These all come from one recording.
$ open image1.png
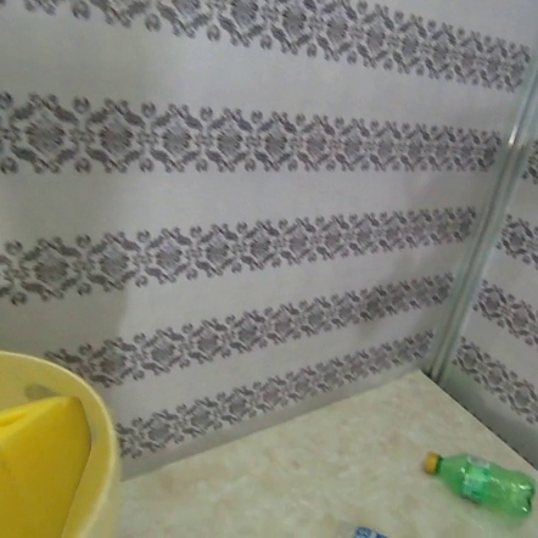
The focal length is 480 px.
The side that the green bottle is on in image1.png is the right.
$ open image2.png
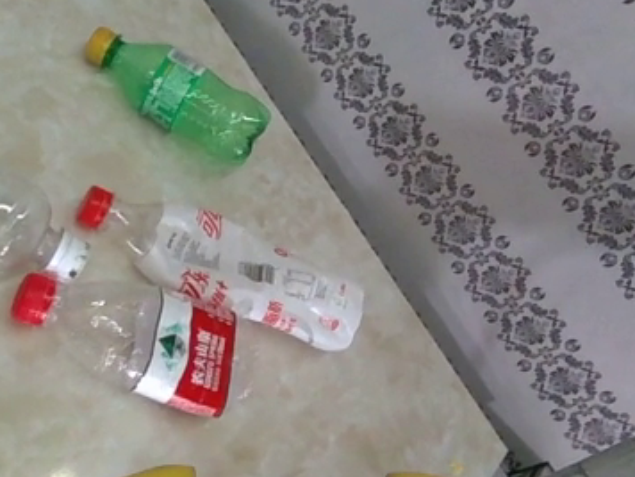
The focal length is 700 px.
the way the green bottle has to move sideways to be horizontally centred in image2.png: right.
